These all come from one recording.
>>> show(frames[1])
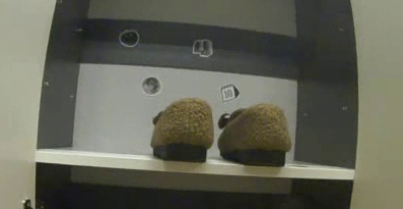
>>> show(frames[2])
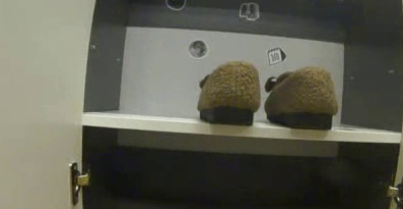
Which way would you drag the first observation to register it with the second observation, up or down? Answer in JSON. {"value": "up"}
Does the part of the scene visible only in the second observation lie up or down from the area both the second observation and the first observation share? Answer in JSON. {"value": "down"}
